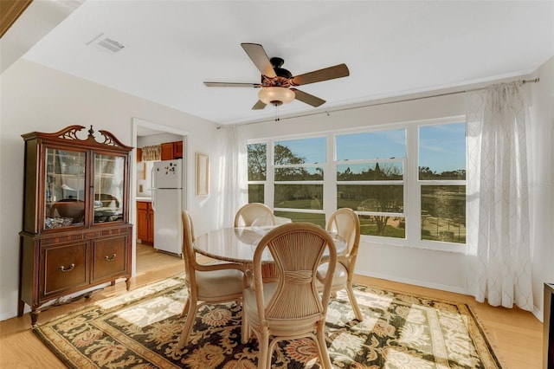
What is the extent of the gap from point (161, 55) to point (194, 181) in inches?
93.4

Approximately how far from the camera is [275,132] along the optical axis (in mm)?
4363

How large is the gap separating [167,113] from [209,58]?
1830 millimetres

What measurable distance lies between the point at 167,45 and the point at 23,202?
2.09 meters

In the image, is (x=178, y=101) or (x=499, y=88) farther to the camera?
(x=178, y=101)

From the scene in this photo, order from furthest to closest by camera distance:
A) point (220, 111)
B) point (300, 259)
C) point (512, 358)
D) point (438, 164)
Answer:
1. point (220, 111)
2. point (438, 164)
3. point (512, 358)
4. point (300, 259)

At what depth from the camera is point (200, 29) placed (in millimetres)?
1963

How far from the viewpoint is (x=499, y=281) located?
262 cm

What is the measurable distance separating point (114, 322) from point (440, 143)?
415 cm

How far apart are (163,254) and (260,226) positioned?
2591mm

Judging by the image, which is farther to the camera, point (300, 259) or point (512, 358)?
point (512, 358)

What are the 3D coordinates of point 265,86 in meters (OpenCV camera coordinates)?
(-0.10, -0.88, 2.19)

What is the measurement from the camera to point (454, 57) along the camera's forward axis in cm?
240

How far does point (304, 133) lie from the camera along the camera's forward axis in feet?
13.4

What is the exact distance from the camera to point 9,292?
7.67 ft

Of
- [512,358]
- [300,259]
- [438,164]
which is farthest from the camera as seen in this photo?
[438,164]

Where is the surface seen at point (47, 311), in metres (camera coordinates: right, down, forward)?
(-2.31, 1.27, 2.46)

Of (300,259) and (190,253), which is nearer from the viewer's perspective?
(300,259)

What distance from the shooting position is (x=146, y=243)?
530 centimetres

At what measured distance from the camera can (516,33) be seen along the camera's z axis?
6.55ft

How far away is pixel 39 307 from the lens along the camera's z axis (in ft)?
7.25

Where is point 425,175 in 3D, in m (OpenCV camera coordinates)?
(1.97, -0.12, 3.25)

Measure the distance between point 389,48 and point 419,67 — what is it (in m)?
0.62
